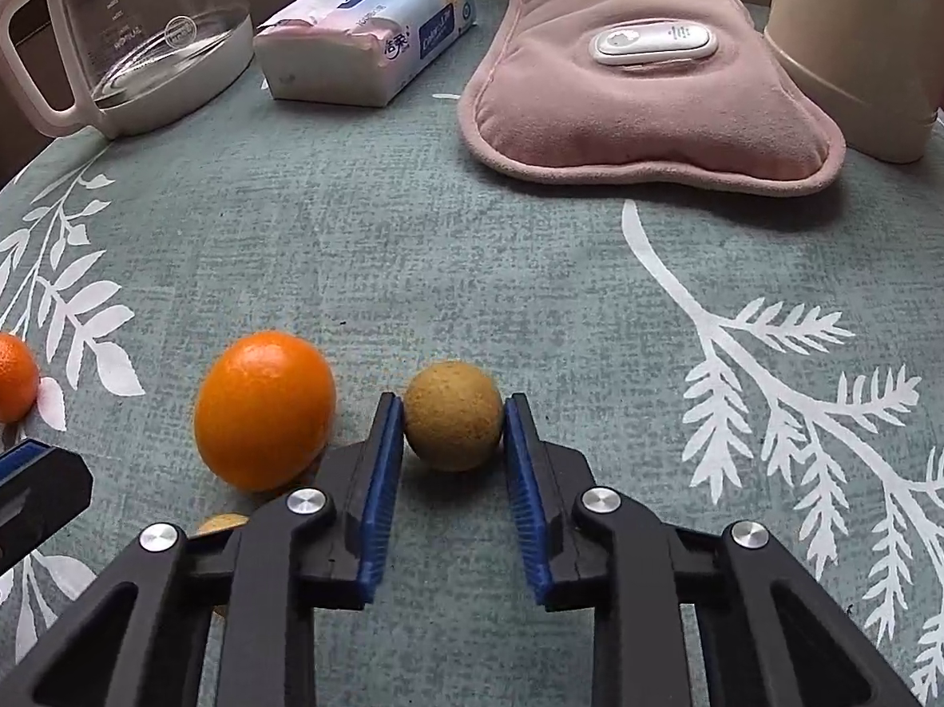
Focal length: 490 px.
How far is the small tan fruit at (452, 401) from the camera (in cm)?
12.4
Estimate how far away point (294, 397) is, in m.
0.114
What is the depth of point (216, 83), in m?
0.314
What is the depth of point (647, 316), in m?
0.142
